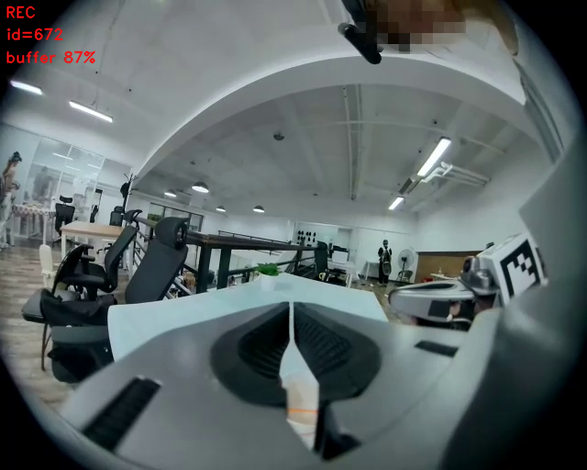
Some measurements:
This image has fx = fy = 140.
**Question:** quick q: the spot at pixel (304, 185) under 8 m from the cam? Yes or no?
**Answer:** yes

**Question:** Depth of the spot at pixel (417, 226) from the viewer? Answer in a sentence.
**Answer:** The distance from the camera to the spot at pixel (417, 226) is 4.53 m.

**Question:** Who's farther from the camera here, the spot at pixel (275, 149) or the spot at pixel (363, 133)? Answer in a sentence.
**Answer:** Between the spot at pixel (275, 149) and the spot at pixel (363, 133), the object deeper in the scene is the spot at pixel (275, 149).

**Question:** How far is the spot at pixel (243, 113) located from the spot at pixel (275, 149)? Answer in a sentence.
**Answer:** A string stretched from the spot at pixel (243, 113) to the spot at pixel (275, 149) would measure 1.30 m.

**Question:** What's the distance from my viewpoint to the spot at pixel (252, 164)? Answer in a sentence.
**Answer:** The distance from the camera to the spot at pixel (252, 164) is 4.21 m.

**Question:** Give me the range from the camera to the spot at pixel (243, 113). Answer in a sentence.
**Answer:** The z-distance from the camera to the spot at pixel (243, 113) is 2.27 m.

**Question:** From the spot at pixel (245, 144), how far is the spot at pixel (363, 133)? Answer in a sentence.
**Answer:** Measured in 3D, the distance from the spot at pixel (245, 144) to the spot at pixel (363, 133) is 2.94 m.

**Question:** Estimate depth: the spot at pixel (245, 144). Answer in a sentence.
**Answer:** The spot at pixel (245, 144) appears at a camera distance of 3.29 m.

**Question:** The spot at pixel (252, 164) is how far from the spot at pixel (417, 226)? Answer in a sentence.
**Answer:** The Euclidean distance from the spot at pixel (417, 226) to the spot at pixel (252, 164) measures 6.74 m.

